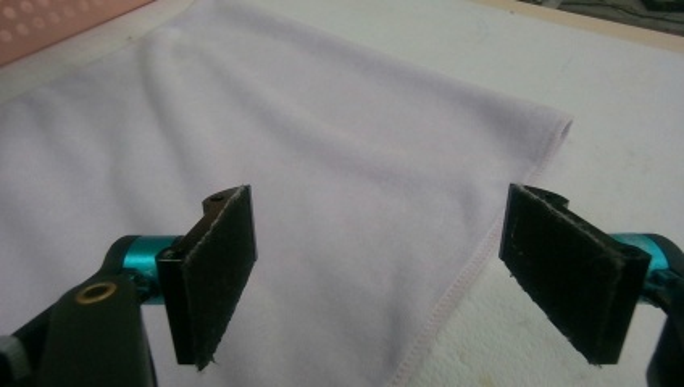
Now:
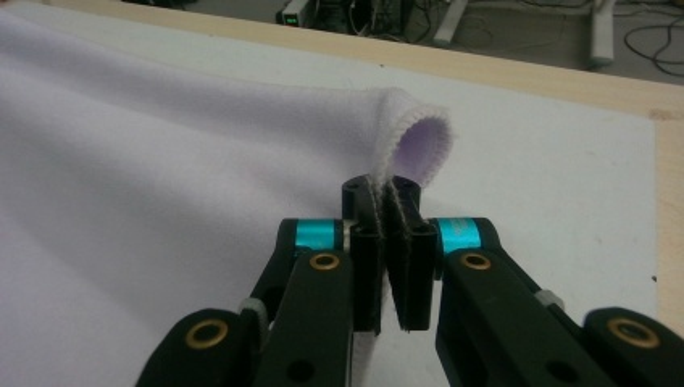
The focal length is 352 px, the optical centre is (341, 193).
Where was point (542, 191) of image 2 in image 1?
[665, 116]
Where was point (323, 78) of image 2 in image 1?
[458, 16]
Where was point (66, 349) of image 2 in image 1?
[263, 162]
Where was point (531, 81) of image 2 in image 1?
[659, 40]
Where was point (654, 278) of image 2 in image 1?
out of view
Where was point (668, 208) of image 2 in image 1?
out of view
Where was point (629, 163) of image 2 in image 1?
out of view
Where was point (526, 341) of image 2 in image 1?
on the gripper
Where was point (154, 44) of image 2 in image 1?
out of view
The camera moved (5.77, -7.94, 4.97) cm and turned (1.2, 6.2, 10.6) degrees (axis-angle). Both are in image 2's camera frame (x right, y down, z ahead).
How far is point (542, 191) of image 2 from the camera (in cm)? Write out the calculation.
Match in image 1: (665, 116)
Lens distortion: small
Corrected for the turn = (665, 116) rotated by (-1.2, -6.2, -10.6) degrees = (583, 80)
Shift in y = 80 - 191 = -111 px
Pixels from centre = 80 - 193 = -113 px
Depth = (focal length × move down - pixels from centre × move ahead) / shift = (352 × (-7.94) - (-113) × 4.97) / (-111) = (-2794.88 - (-561.61)) / (-111) = -2233.27 / (-111) = 20.1 cm
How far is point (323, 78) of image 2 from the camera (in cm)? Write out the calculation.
Match in image 1: (458, 16)
Lens distortion: small
Corrected for the turn = (458, 16) rotated by (-1.2, -6.2, -10.6) degrees = (384, 15)
Shift in y = 15 - 78 = -63 px
Pixels from centre = 15 - 193 = -178 px
Depth = (focal length × move down - pixels from centre × move ahead) / shift = (352 × (-7.94) - (-178) × 4.97) / (-63) = (-2794.88 - (-884.66)) / (-63) = -1910.22 / (-63) = 30.3 cm
